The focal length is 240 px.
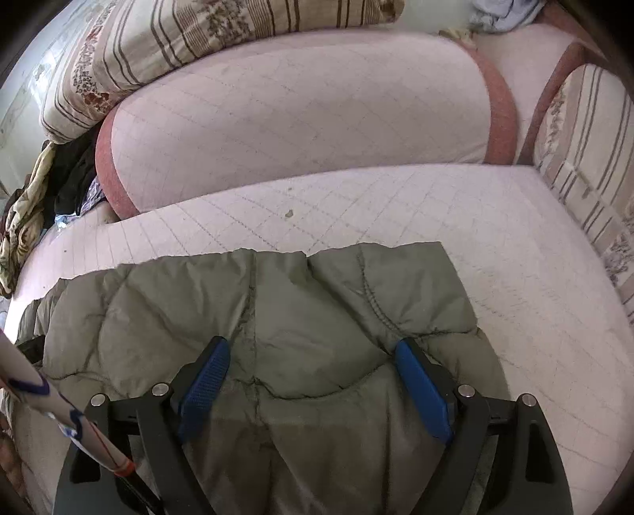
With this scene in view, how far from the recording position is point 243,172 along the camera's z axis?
0.310 m

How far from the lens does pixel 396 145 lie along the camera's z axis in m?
0.291

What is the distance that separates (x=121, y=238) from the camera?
29.4 centimetres

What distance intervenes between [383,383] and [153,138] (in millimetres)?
395

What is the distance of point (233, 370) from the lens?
0.115 m

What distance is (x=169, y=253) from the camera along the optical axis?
0.249 m

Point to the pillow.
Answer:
(178, 35)

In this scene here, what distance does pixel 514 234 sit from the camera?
204mm

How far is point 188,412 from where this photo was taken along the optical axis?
6.5cm

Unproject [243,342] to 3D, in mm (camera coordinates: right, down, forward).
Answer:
(-37, 37, 122)

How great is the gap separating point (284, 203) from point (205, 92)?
20.0cm

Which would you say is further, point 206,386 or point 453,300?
point 453,300

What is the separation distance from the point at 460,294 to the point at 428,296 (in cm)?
2.1

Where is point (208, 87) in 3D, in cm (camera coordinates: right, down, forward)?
(-14.0, -25.1, 23.3)

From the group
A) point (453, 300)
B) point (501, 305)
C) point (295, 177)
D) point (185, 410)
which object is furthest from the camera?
point (295, 177)

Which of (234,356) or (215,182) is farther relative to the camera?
(215,182)

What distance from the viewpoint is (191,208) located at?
0.301m

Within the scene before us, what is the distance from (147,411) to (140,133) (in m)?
0.381
